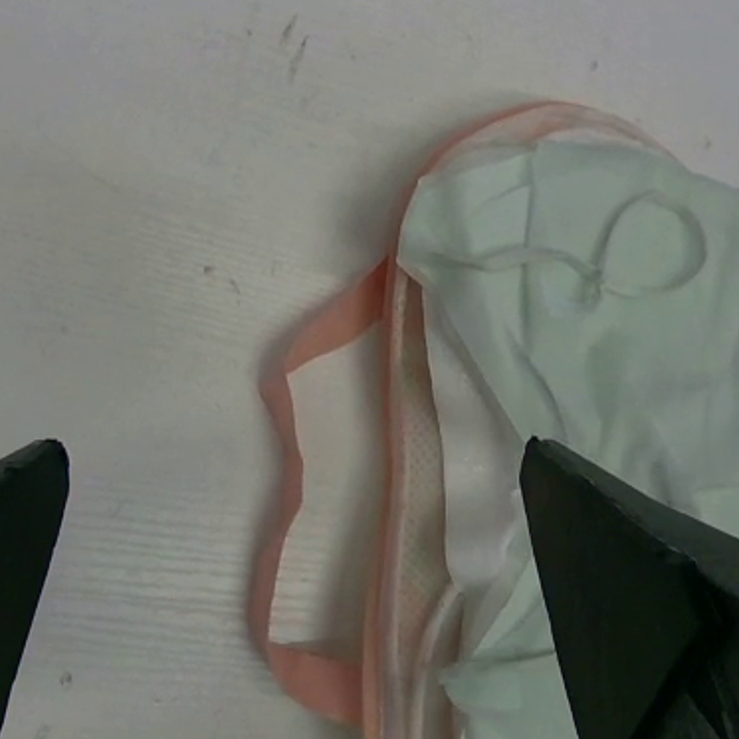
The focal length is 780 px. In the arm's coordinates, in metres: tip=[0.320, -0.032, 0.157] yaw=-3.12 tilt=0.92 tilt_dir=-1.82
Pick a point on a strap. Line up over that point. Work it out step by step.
Strap: pixel (323, 682)
Going straight down, the gripper lands at: (188, 398)
Gap right in the picture ≈ 0.053 m
Gap up in the picture ≈ -0.112 m
Picture right, in the arm's axes = (cos(yaw), sin(yaw)) = (cos(-3.12), sin(-3.12)) = (-1.000, -0.022)
Picture up, in the arm's axes = (-sin(yaw), cos(yaw)) = (0.022, -1.000)
Move = gap right · picture right + gap up · picture up = 0.053 · (-1.000, -0.022) + (-0.112) · (0.022, -1.000) = (-0.055, 0.111) m
Target = tip + move = (0.320, -0.032) + (-0.055, 0.111) = (0.265, 0.079) m
Length of the move = √((-0.055)² + 0.111²) = 0.124 m
Lined up before the move (within 0.02 m)? 0.124 ≥ 0.02, so no
